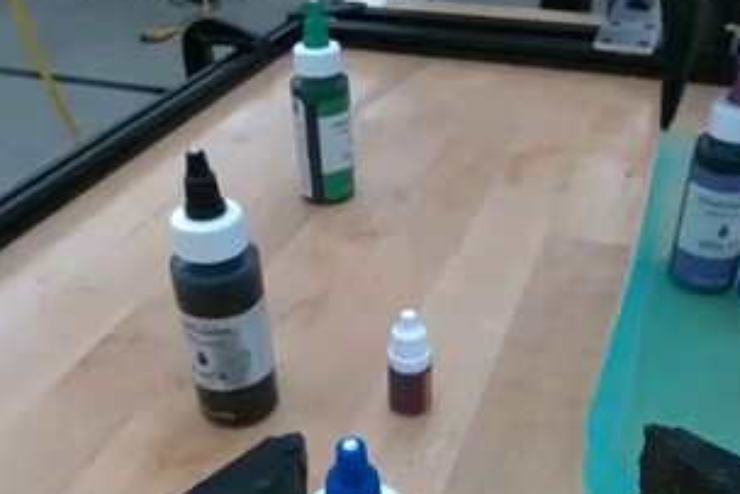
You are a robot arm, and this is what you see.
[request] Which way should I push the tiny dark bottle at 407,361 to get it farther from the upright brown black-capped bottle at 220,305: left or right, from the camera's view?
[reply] Right.
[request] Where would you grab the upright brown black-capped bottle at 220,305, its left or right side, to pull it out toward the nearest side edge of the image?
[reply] Left.
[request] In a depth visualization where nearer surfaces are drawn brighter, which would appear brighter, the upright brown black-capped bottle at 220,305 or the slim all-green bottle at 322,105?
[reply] The upright brown black-capped bottle.
